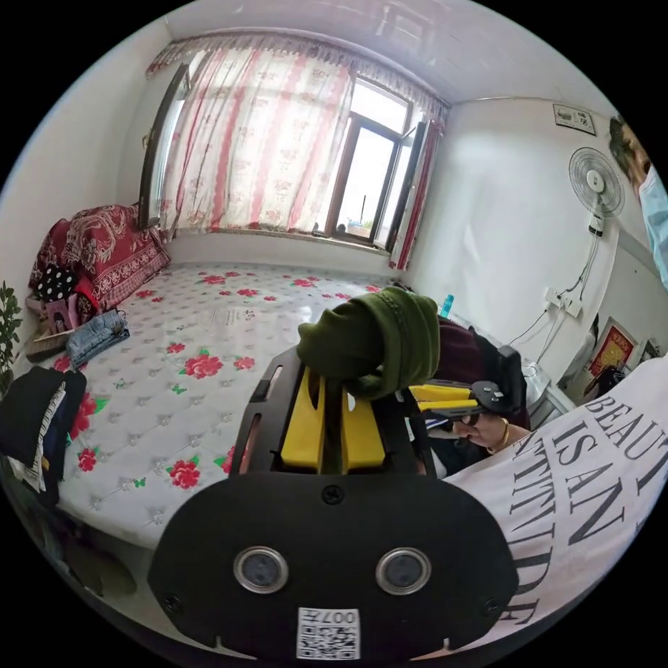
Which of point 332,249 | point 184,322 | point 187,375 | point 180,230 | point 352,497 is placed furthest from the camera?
point 332,249

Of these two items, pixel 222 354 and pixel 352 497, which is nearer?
pixel 352 497

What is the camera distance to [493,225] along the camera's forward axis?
139.0 centimetres

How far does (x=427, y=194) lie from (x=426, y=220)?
1.176 ft

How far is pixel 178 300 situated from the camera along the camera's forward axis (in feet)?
3.57

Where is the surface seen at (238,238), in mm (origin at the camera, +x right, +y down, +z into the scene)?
(-942, -932, 1725)

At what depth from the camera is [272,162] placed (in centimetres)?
142.6

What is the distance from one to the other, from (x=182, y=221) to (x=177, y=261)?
0.41 metres

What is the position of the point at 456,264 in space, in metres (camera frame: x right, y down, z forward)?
(1.319, -0.758, 1.865)

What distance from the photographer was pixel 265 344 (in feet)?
2.98

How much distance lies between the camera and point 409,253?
235.2 centimetres

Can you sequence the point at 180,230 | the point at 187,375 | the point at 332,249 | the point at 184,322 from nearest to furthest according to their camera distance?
the point at 187,375, the point at 184,322, the point at 180,230, the point at 332,249

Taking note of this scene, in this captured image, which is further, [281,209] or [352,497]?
[281,209]

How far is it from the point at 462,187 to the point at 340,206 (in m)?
1.45

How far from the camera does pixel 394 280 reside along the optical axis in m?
2.62

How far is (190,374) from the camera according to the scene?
638 mm

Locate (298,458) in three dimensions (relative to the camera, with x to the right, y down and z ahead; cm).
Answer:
(-1.2, 4.2, 6.0)

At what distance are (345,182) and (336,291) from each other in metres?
1.40

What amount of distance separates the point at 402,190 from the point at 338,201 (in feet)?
2.53

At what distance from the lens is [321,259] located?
216.1 cm

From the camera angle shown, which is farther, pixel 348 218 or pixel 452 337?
pixel 348 218

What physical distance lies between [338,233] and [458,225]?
1.41m

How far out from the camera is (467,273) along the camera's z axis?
174.5 centimetres
